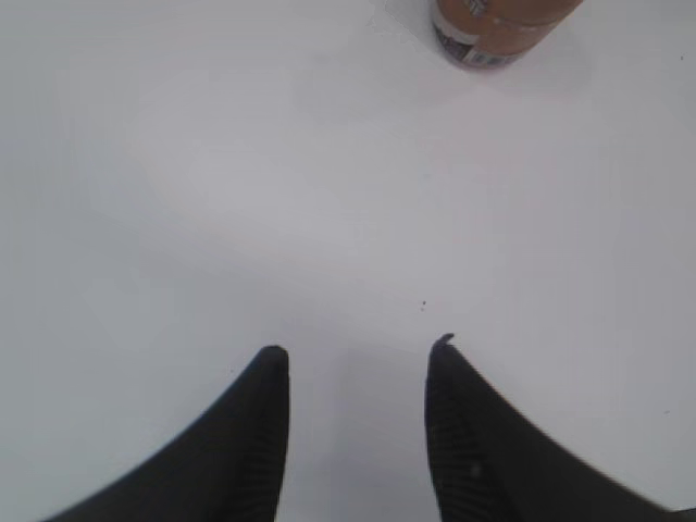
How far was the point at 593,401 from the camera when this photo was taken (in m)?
0.282

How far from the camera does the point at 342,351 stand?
0.889 ft

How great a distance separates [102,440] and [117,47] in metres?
0.192

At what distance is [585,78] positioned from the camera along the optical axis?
287 mm

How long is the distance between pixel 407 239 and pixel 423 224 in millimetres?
12

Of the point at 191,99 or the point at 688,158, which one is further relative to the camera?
the point at 688,158

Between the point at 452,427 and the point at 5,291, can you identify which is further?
the point at 5,291

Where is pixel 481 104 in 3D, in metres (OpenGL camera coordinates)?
(0.070, 0.072, -0.281)

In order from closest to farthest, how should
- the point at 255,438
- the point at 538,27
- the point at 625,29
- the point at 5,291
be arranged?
the point at 255,438, the point at 538,27, the point at 5,291, the point at 625,29

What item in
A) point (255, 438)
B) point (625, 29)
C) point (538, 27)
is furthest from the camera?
point (625, 29)

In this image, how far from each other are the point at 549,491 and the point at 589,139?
10.09 inches

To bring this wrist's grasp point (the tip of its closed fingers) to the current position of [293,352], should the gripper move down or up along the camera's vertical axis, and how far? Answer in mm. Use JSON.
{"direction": "down", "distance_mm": 23}

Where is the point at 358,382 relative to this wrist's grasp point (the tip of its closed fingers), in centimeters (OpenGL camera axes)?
(0.3, -3.9, -15.1)

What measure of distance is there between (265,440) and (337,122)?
205mm

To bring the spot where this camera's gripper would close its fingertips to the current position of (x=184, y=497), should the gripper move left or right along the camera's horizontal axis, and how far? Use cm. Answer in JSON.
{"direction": "left", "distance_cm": 2.2}

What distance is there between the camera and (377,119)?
27.6cm

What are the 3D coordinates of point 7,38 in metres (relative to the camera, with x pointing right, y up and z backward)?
(-0.165, 0.099, -0.261)

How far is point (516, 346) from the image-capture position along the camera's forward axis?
27.9cm

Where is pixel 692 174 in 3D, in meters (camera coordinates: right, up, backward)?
(0.185, 0.037, -0.290)

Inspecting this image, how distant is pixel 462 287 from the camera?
0.911 feet

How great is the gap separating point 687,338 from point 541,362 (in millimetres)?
81

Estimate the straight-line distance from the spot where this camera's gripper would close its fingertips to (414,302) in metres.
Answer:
0.158

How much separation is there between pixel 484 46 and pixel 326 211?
4.24 inches

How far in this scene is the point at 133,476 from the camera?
0.071m

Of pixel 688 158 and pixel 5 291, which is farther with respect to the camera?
pixel 688 158

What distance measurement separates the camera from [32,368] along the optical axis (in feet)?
0.848

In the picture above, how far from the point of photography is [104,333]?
0.262m
